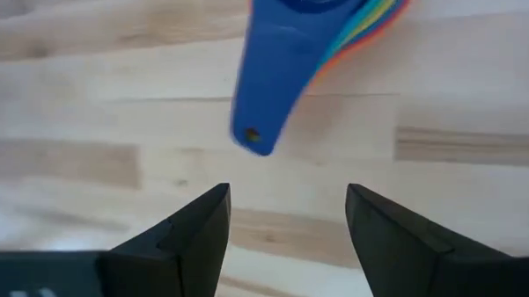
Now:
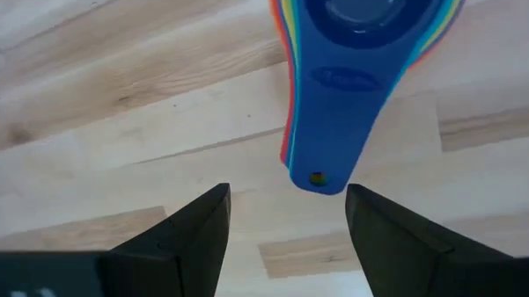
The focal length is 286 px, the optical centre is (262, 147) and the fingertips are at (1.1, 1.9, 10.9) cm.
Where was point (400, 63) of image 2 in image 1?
[330, 35]
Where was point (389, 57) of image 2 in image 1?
[322, 26]
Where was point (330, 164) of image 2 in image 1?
[262, 122]
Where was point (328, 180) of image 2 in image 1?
[261, 139]
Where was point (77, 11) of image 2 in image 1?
out of view
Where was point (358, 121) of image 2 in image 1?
[289, 83]
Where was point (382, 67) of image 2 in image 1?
[315, 34]
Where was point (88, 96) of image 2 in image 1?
[103, 28]
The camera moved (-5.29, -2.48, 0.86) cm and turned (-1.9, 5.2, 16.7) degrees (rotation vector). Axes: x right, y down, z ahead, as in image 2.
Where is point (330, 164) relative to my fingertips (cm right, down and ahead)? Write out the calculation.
In image 1: (262, 122)
Lens distortion: small
Corrected for the turn = (262, 122) rotated by (1.9, -5.2, -16.7) degrees = (228, 117)
Shift in x = 228 − 330 = -102 px
Pixels from centre = 228 − 262 = -34 px
Depth = (focal length × move right − pixels from centre × move ahead) ÷ shift = (286 × (-5.29) − (-34) × 0.86) ÷ (-102) = (-1512.94 − (-29.24)) ÷ (-102) = -1483.7 ÷ (-102) = 14.5 cm
Right of the camera = (x − centre x) × depth ÷ focal length = (330 − 262) × 14.5 ÷ 286 = 3.4 cm
Down from the camera = (y − centre y) × depth ÷ focal length = (164 − 147) × 14.5 ÷ 286 = 0.9 cm
From the fingertips = (right, down, depth) − fingertips = (3.4, 0.9, 14.5) − (1.1, 1.9, 10.9) = (2.3, -1.0, 3.6) cm
Between the fingers? no
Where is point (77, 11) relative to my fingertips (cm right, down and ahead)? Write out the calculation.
In image 1: out of view, so can't triangulate
Depth by eye ≈ 20.6 cm
Right of the camera ≈ -13.6 cm
Down from the camera ≈ -10.0 cm
From the fingertips = (right, down, depth) − fingertips = (-13.6, -10.0, 20.6) − (1.1, 1.9, 10.9) = (-14.7, -11.9, 9.7) cm
Between the fingers? no
